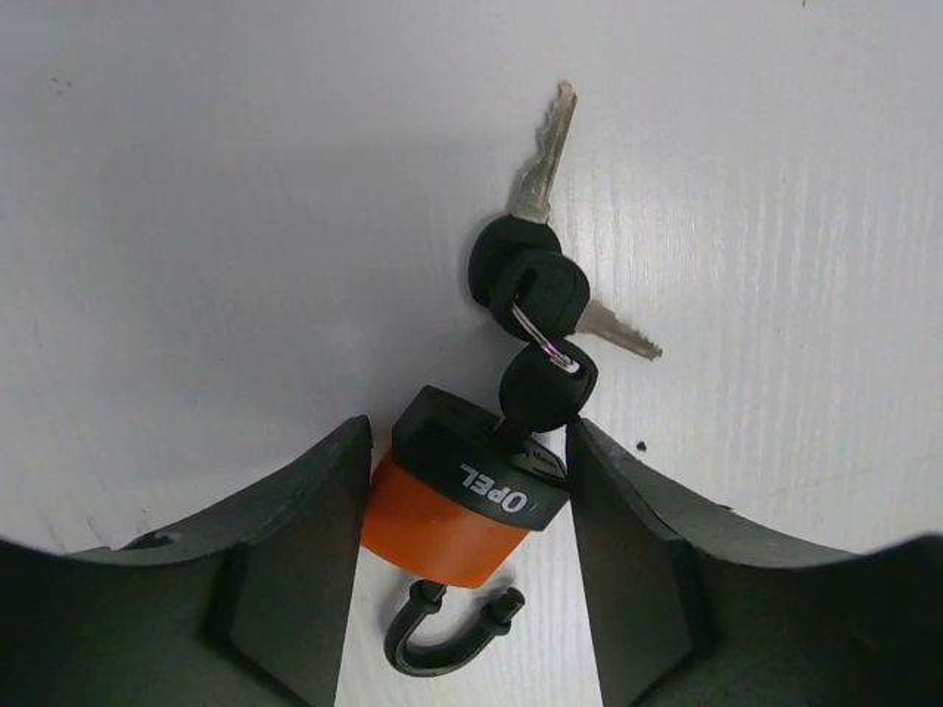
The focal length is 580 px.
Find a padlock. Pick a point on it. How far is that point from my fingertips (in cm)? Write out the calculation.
Where the fingertips would meet: at (468, 429), depth ≈ 14.9 cm
Padlock: at (460, 494), depth ≈ 12.7 cm
Forward = object depth - fingertip depth = 12.7 - 14.9 = -2.2 cm
Right of the fingertips ≈ -0.1 cm
Down from the fingertips ≈ 1.2 cm
Straight-line distance = √(forward² + right² + down²) = √((-2.2)² + (-0.1)² + 1.2²) = 2.5 cm
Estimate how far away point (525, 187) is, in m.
0.13
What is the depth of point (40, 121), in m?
0.12
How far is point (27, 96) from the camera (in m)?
0.11
